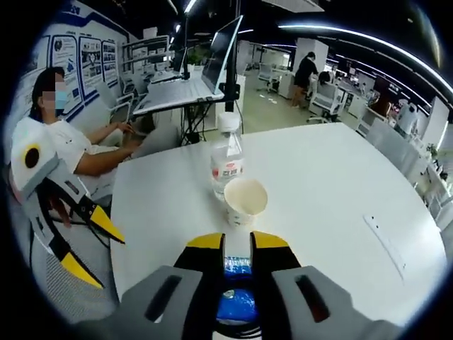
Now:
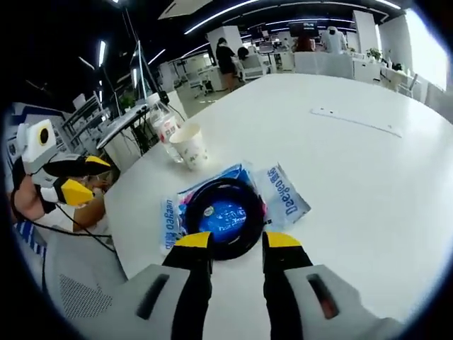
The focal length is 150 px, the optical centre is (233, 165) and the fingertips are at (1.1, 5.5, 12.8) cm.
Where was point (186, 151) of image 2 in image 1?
[236, 217]
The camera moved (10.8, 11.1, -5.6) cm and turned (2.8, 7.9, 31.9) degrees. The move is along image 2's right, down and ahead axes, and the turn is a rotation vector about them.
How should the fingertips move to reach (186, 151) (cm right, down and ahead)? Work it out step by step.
Match in image 1: (236, 217)
Lens distortion: small
Without the rotation = (236, 217) rotated by (-2.8, -7.9, -31.9) degrees = (246, 221)
Parallax in y = 221 − 151 = 70 px
Pixels from centre = 221 − 165 = 56 px
Depth = (focal length × move down − pixels from centre × move ahead) / parallax = (150 × 11.1 − 56 × (-5.6)) / 70 = (1665 − (-313.6)) / 70 = 1978.6 / 70 = 28.3 cm
Right of the camera ≈ -9.3 cm
Down from the camera ≈ -2.9 cm
Offset = (right, down, depth) − fingertips = (-9.3, -2.9, 28.3) − (1.1, 5.5, 12.8) = (-10.4, -8.4, 15.5) cm
Is that point where the fingertips would close? no
